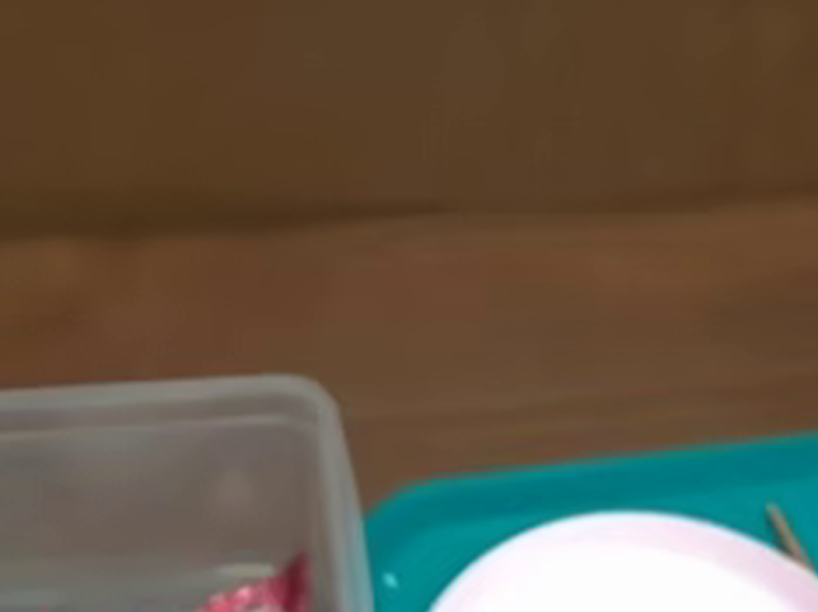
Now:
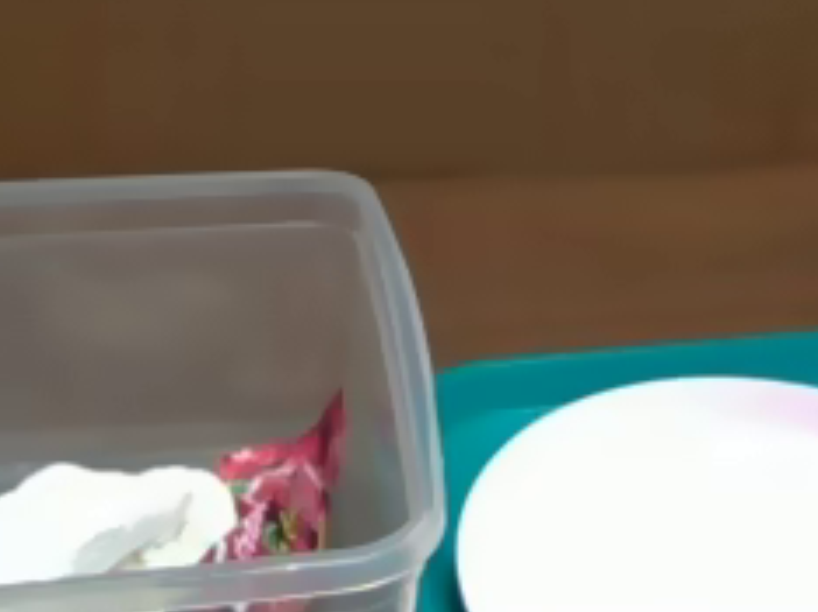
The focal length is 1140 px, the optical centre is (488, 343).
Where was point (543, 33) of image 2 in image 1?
[504, 94]
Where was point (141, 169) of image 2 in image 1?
[122, 212]
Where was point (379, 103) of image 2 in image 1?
[347, 155]
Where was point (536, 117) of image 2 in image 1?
[496, 165]
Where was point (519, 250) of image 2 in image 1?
[473, 315]
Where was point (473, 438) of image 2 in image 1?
[419, 562]
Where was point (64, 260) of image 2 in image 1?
[66, 450]
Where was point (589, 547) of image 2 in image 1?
out of view
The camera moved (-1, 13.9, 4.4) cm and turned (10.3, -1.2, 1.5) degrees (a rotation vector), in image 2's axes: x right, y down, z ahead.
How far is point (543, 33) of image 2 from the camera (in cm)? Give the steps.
In image 1: (504, 94)
Lens distortion: small
Without the rotation = (504, 94) rotated by (-10.3, 1.2, -1.5) degrees = (524, 302)
Disparity in y = 302 - 33 = 269 px
Pixels from centre = 302 - 343 = -41 px
Depth = (focal length × move down - pixels from centre × move ahead) / disparity = (1140 × 13.9 - (-41) × 4.4) / 269 = (15846 - (-180.4)) / 269 = 16026.4 / 269 = 59.6 cm
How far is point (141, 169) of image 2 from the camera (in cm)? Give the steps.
In image 1: (122, 212)
Lens distortion: small
Without the rotation = (122, 212) rotated by (-10.3, 1.2, -1.5) degrees = (149, 427)
Disparity in y = 427 - 169 = 258 px
Pixels from centre = 427 - 343 = 84 px
Depth = (focal length × move down - pixels from centre × move ahead) / disparity = (1140 × 13.9 - 84 × 4.4) / 258 = (15846 - 369.6) / 258 = 15476.4 / 258 = 60.0 cm
